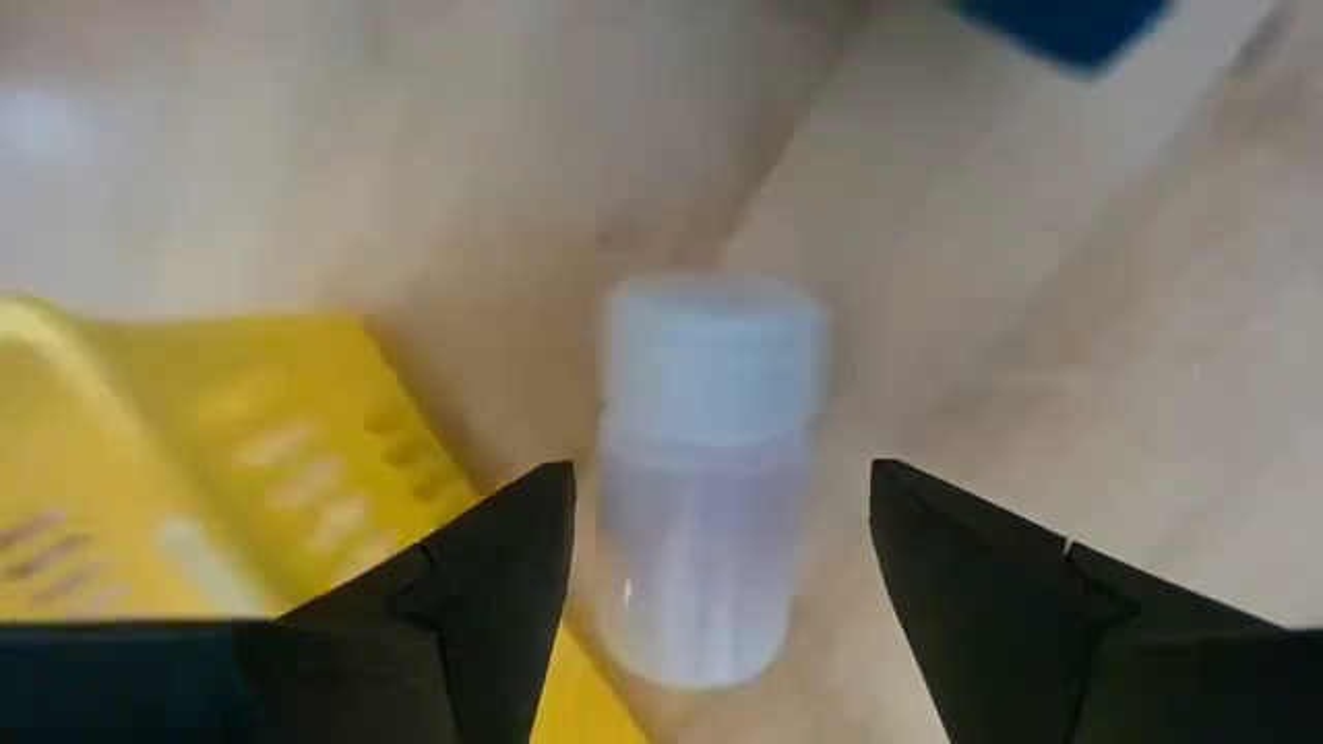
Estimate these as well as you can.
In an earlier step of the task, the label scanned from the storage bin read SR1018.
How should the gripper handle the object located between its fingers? It should close gently and evenly on both sides, so as not to squeeze the object too hard or knock it away.
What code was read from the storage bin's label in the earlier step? SR1018
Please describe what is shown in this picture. A small, pale bottle with a white cap lies between two black gripper fingers on a light wood-like surface, with a slotted yellow plastic object at the left and part of a dark blue object at the top right.
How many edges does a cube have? A cube has twelve edges.
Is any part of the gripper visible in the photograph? Yes, parts of the gripper are visible.
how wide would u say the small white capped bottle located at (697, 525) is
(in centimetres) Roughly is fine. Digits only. 4
